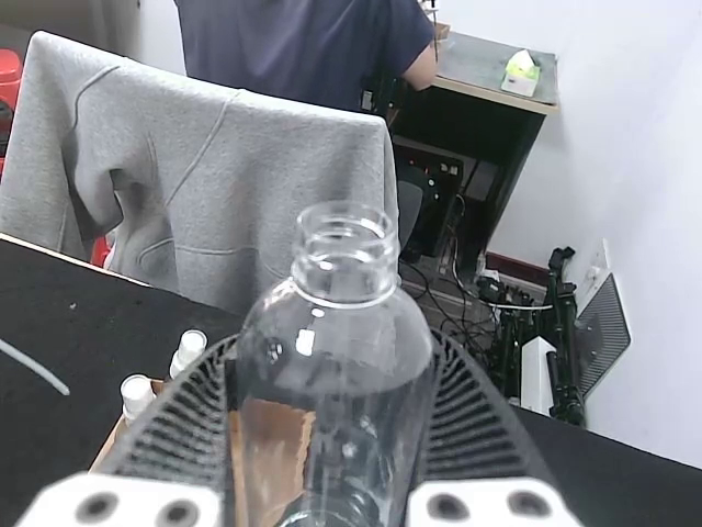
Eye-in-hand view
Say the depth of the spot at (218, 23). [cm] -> I'd estimate 94.4 centimetres.
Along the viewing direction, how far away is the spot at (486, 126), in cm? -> Its depth is about 152.8 centimetres.
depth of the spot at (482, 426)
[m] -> Roughly 0.098 metres from the viewpoint.
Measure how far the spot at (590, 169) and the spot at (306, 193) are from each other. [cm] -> My estimate is 128.4 centimetres.
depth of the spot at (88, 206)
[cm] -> About 80.2 centimetres.
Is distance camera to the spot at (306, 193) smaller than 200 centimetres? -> yes
